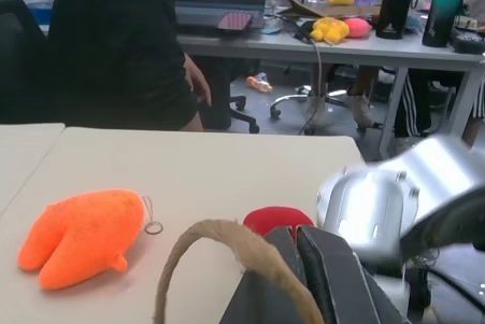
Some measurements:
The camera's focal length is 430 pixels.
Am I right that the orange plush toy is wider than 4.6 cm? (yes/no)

yes

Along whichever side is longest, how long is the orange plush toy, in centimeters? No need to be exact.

about 12 cm

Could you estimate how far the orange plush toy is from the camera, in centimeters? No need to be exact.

about 39 cm

